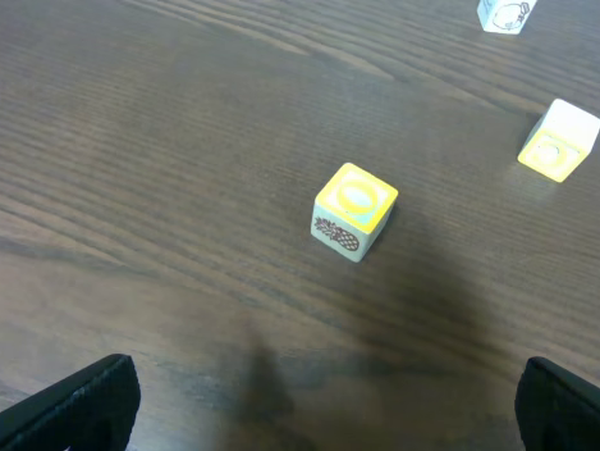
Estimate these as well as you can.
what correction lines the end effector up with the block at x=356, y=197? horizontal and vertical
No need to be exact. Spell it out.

Fifteen millimetres to the right / two millimetres up.

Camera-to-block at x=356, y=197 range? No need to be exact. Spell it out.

One hundred ninety-two millimetres.

